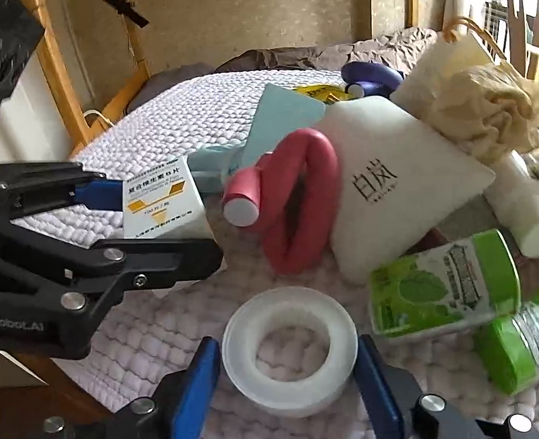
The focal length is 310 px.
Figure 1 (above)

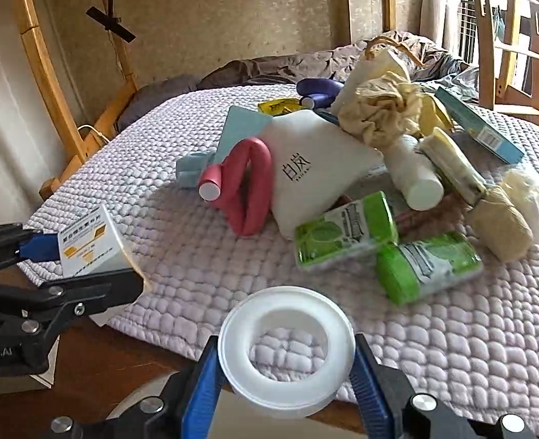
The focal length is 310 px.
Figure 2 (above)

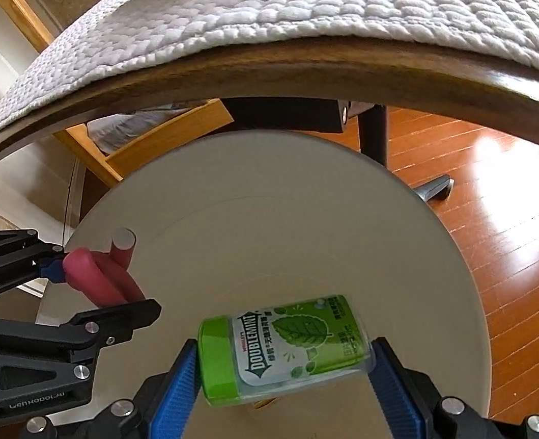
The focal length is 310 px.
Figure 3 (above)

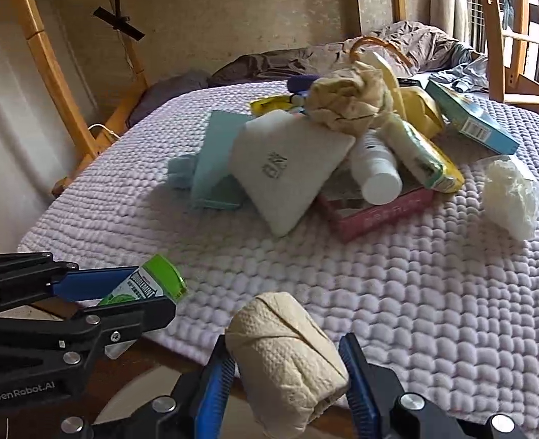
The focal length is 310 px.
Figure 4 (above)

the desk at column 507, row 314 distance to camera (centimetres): 15
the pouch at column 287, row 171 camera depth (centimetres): 22
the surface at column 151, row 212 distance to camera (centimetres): 31
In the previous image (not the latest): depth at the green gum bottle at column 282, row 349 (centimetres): 11
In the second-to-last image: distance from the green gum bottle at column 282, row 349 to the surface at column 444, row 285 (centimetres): 9
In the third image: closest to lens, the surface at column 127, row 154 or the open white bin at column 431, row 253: open white bin at column 431, row 253
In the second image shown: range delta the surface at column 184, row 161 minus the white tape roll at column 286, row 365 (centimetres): 14
